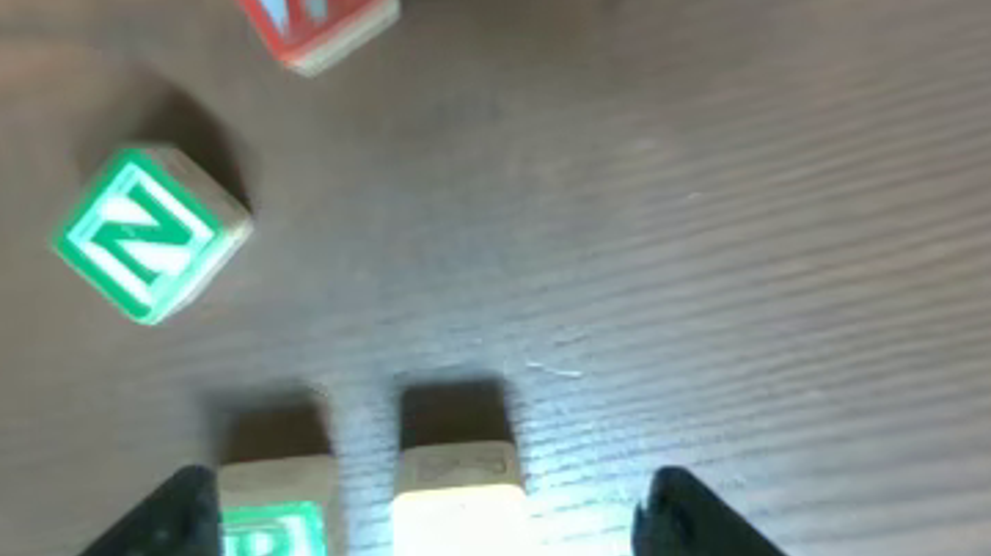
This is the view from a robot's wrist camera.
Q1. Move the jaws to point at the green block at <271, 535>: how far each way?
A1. 3.3 cm left, 8.1 cm down

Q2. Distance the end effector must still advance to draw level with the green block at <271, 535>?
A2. ~7.5 cm

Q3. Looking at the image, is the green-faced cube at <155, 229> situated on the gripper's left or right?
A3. left

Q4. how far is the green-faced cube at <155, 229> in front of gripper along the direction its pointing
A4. ~10.2 cm

